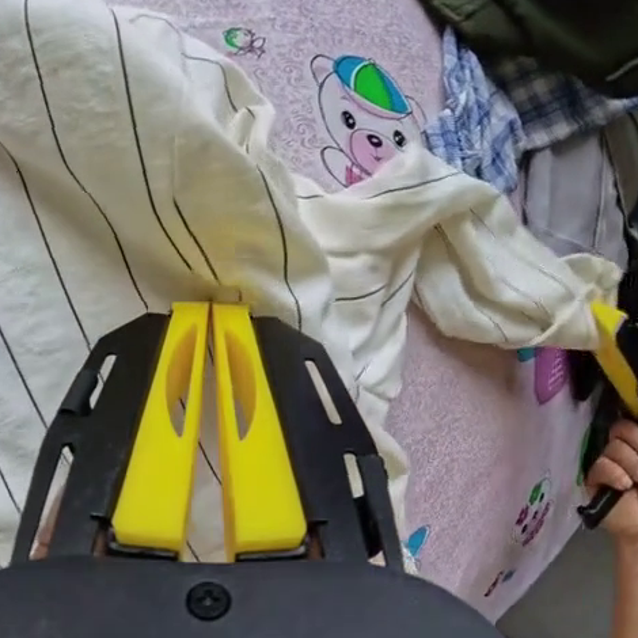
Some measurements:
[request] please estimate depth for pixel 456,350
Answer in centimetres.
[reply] 28.4 cm
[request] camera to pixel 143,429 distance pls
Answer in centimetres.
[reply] 7.3 cm
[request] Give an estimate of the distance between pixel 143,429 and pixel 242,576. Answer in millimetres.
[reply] 38 mm
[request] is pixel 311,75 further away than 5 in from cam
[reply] yep
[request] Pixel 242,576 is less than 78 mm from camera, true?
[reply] yep
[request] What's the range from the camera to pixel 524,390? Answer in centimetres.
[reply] 36.6 cm
